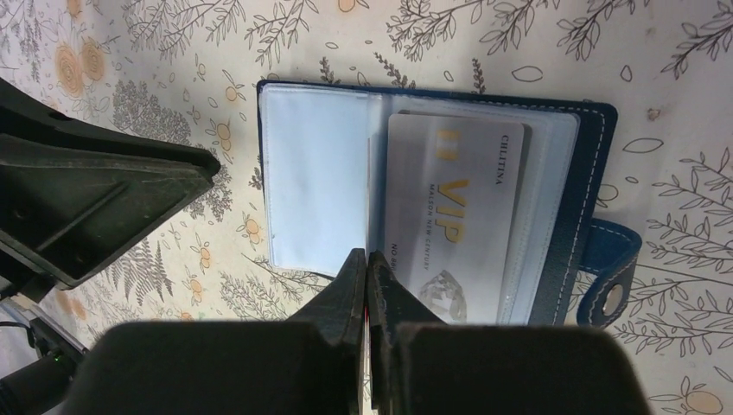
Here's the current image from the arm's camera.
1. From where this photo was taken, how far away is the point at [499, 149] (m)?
0.137 m
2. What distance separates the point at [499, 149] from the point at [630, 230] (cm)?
5.5 cm
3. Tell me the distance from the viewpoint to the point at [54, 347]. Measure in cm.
48.6 cm
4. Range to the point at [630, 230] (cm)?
13.2 cm
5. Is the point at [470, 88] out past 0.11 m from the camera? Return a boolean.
true
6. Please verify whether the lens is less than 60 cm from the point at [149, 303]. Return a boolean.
true
